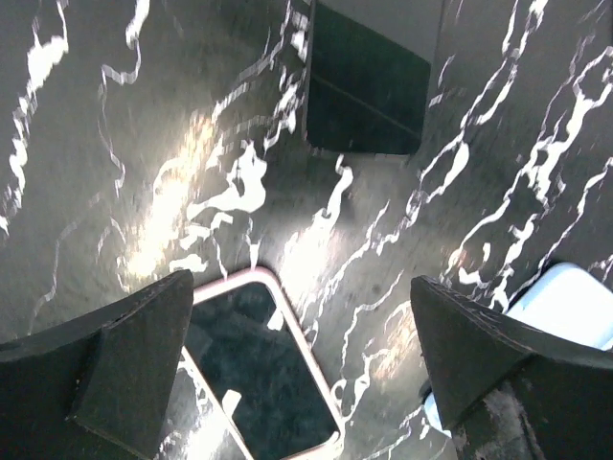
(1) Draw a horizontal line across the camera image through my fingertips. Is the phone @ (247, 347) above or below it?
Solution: Below
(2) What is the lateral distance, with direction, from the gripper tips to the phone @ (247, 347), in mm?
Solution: Left: 38 millimetres
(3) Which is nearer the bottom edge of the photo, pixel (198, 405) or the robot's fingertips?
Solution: Pixel (198, 405)
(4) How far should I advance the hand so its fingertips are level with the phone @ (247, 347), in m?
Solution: About 0.020 metres
